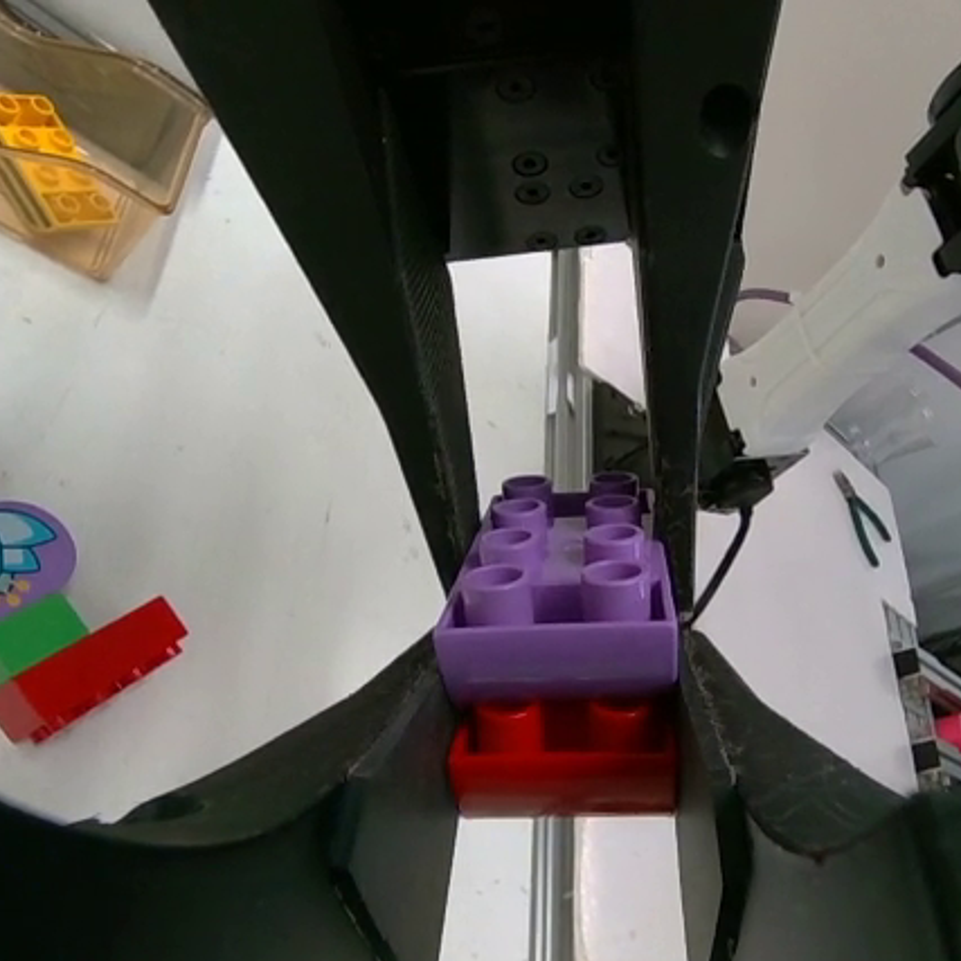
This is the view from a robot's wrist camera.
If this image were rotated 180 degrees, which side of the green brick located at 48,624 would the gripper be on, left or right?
Left.
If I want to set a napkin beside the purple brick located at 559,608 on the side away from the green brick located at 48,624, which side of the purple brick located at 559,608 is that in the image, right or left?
Right.
